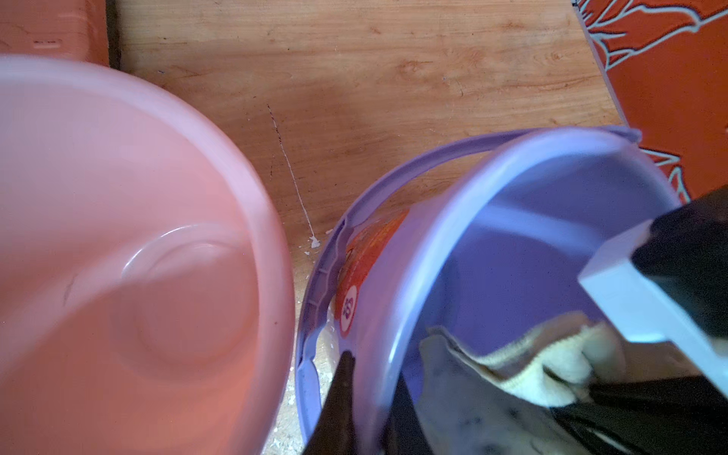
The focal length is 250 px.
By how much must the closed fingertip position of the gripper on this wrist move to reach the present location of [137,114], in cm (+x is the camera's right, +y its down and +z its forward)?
(-10.7, -9.6, 2.3)

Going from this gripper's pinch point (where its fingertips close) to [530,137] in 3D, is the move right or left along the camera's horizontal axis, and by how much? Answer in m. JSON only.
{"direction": "right", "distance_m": 0.055}

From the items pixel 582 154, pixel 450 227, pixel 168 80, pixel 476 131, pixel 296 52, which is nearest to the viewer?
pixel 450 227

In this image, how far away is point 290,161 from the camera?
311 mm

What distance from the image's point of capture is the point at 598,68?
1.477ft

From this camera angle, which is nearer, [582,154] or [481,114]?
[582,154]

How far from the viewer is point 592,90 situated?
43.5 centimetres

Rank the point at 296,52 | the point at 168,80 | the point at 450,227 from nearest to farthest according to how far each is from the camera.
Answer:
1. the point at 450,227
2. the point at 168,80
3. the point at 296,52

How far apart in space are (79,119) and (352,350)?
0.161 meters

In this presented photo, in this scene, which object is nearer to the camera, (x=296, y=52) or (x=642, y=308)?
(x=642, y=308)

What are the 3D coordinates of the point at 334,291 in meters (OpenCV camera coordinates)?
(-0.020, 0.040, 0.152)

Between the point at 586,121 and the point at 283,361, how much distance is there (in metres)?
0.544

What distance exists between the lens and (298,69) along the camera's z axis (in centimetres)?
34.0

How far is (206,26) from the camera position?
1.074ft

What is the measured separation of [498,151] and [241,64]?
0.358 meters

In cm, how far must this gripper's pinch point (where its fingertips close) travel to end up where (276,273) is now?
5.2

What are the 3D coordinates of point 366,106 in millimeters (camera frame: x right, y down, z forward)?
(-1, -145, 347)

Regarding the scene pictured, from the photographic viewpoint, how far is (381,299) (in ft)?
0.244

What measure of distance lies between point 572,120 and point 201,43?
55.3 cm

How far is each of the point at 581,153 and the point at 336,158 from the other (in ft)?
0.862

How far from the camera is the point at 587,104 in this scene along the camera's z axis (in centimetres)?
42.6

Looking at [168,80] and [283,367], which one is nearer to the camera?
[283,367]

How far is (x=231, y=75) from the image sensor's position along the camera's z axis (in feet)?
1.050

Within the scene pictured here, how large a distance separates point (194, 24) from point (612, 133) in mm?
439

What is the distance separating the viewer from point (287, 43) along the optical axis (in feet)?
1.131

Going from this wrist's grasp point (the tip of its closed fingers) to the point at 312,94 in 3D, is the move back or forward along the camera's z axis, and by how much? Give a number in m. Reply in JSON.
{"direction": "forward", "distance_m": 0.240}

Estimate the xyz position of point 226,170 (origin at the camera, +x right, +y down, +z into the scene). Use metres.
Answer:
(-0.063, -0.021, 0.114)
